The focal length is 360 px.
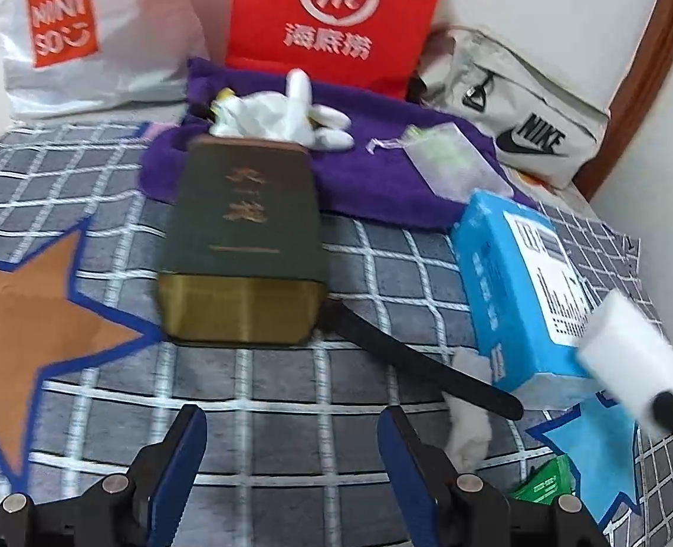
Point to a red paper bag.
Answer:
(334, 4)

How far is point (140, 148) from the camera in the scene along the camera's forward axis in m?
0.283

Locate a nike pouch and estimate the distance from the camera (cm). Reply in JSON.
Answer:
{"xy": [521, 116], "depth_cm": 41.8}

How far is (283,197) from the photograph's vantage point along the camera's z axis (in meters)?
0.185

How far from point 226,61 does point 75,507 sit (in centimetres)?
44.6

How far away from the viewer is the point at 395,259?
10.53 inches

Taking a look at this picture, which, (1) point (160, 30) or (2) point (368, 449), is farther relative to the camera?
(1) point (160, 30)

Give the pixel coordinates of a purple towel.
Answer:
(356, 175)

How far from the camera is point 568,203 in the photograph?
49.7cm

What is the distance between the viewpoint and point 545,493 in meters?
0.171

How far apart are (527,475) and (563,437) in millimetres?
51

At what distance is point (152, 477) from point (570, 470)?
261 mm

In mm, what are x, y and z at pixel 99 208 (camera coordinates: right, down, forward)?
(-173, -54, 225)

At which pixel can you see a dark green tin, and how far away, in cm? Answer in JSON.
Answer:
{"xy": [244, 247], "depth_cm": 15.5}

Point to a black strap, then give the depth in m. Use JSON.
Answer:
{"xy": [421, 364], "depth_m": 0.199}

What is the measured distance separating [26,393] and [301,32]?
1.375 feet

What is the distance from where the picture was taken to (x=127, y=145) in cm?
28.1

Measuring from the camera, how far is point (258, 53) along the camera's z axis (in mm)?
363

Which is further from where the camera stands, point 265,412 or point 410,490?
point 265,412

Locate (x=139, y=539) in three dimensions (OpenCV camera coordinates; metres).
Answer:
(-0.038, 0.052, 0.050)

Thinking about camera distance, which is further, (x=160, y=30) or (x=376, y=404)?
(x=160, y=30)

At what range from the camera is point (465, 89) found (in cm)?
41.8

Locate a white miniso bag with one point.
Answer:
(91, 17)
